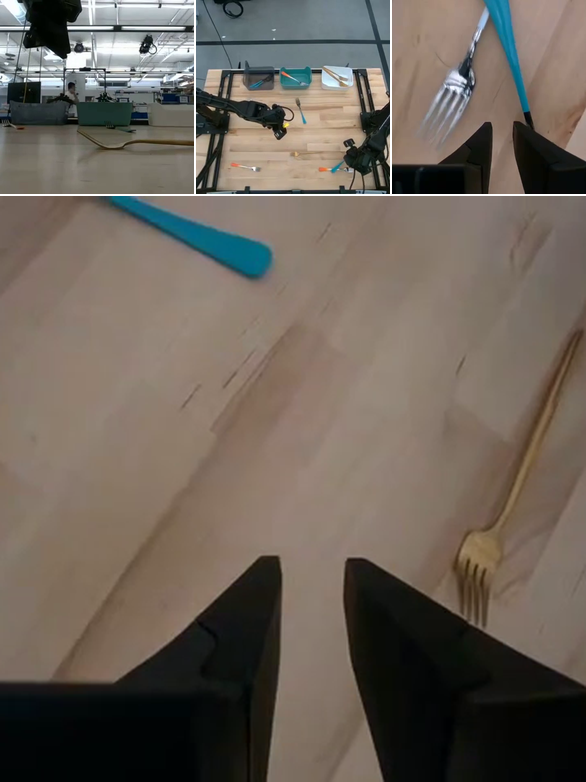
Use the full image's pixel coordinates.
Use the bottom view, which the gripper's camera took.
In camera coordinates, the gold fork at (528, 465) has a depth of 11.8in.
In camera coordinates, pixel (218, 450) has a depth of 9.8in.
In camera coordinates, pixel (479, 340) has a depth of 11.7in.
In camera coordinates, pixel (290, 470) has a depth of 10.2in.
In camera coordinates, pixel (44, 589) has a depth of 8.7in.
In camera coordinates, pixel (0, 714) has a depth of 1.3in.
